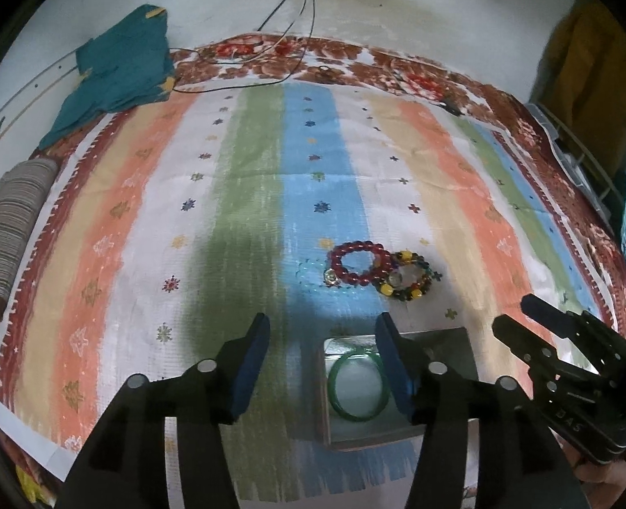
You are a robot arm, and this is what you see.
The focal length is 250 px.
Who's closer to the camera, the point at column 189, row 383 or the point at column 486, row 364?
Of the point at column 486, row 364 and the point at column 189, row 383, the one nearer the lens is the point at column 189, row 383.
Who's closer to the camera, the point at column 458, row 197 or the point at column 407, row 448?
Of the point at column 407, row 448 and the point at column 458, row 197, the one nearer the lens is the point at column 407, row 448.
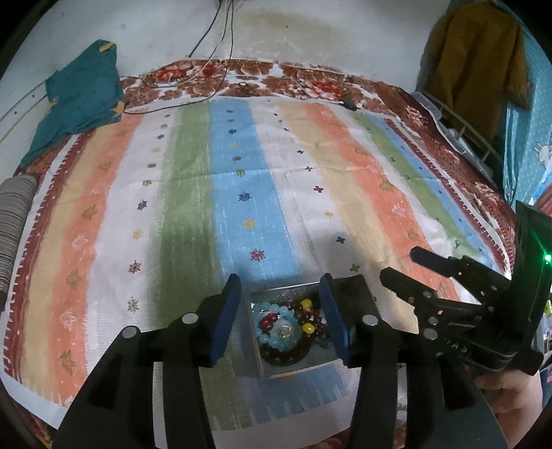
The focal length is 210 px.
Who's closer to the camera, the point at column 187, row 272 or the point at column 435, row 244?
Of the point at column 435, row 244 and the point at column 187, row 272, the one nearer the lens is the point at column 187, row 272.
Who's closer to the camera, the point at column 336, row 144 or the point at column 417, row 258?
Of the point at column 417, row 258 and the point at column 336, row 144, the one nearer the lens is the point at column 417, row 258.
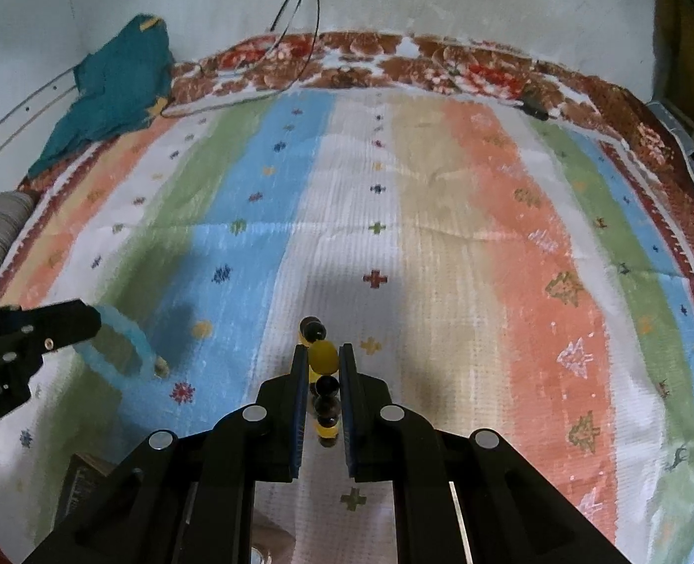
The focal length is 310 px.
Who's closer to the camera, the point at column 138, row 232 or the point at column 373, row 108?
Of the point at column 373, row 108 and the point at column 138, row 232, the one nearer the lens is the point at column 138, row 232.
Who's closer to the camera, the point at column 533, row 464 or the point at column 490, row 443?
Of the point at column 490, row 443 and the point at column 533, row 464, the one nearer the lens is the point at column 490, row 443.
